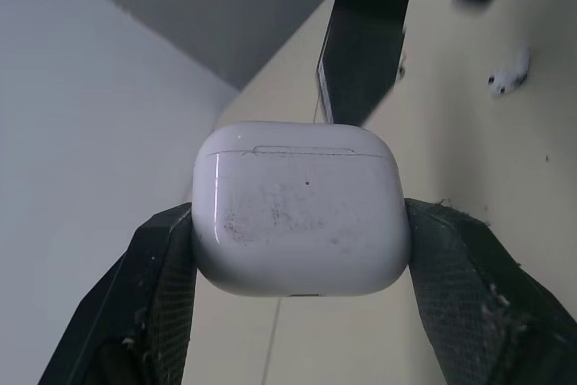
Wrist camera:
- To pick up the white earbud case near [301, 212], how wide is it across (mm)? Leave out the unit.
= 49
